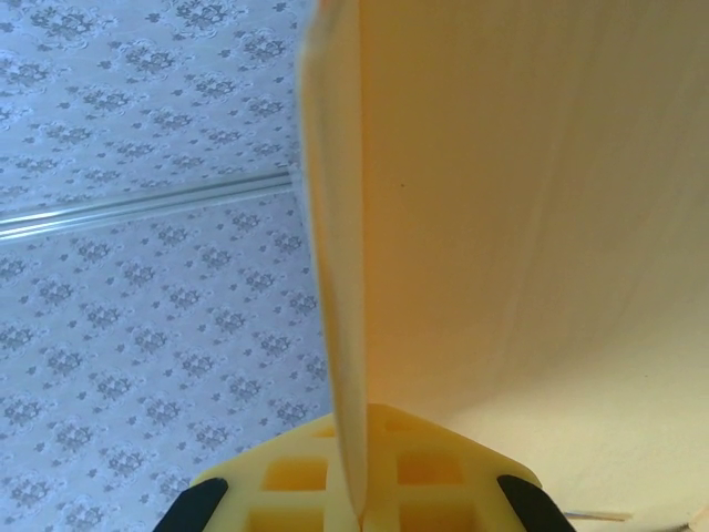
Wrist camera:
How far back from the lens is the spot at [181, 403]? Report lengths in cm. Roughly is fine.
~69 cm
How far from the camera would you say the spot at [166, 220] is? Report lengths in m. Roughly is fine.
~0.77 m
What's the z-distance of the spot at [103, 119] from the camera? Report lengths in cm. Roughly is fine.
~55 cm
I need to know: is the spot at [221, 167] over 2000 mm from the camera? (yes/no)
no
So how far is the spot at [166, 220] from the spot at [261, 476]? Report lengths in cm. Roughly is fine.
~78 cm
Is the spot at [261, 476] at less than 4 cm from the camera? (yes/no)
no
